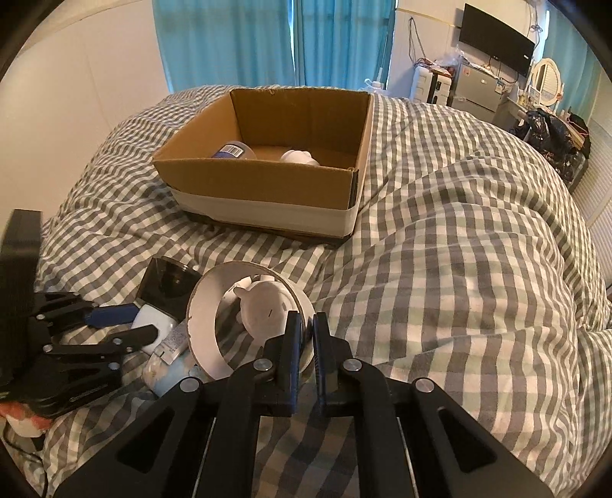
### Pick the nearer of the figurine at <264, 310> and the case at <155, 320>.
Closer: the figurine

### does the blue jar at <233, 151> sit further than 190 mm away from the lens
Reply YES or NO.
YES

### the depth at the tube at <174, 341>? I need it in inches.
About 6.3 in.

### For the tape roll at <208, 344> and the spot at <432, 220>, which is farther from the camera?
It would be the spot at <432, 220>.

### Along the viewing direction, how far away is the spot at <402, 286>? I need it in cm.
I'd estimate 14.4 cm.

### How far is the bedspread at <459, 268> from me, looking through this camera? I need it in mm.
133 mm, roughly.

